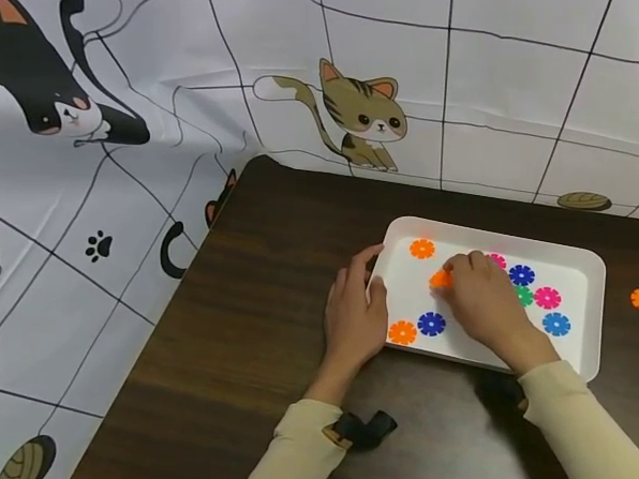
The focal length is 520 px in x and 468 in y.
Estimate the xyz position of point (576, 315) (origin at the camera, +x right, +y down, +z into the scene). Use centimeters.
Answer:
(30.9, 10.2, 58.2)

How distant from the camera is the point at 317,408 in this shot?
49.5 centimetres

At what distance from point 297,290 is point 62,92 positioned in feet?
1.117

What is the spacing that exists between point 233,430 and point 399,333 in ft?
0.694

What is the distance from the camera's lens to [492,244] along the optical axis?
616 millimetres

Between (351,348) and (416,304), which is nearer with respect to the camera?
(351,348)

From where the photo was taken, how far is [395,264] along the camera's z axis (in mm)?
651

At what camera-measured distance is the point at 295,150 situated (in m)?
0.693

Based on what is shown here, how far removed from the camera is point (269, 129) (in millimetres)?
684

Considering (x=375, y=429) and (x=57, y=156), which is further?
(x=375, y=429)

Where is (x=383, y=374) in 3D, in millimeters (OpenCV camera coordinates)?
(74, 172, 590)

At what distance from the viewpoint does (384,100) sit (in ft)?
1.729

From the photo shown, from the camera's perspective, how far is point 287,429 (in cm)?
48.3

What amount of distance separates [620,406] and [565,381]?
0.168 meters

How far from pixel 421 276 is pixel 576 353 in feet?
0.683

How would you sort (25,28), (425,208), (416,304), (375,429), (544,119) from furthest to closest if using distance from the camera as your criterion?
(425,208) > (416,304) > (375,429) > (544,119) > (25,28)

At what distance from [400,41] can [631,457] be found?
43.7cm

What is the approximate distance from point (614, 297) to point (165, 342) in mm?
548

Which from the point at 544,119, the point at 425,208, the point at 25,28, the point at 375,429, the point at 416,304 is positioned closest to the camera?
the point at 25,28

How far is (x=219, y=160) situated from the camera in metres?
0.711

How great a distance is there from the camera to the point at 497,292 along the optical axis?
521 millimetres

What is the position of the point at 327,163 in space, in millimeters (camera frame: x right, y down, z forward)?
(12, -112, 692)
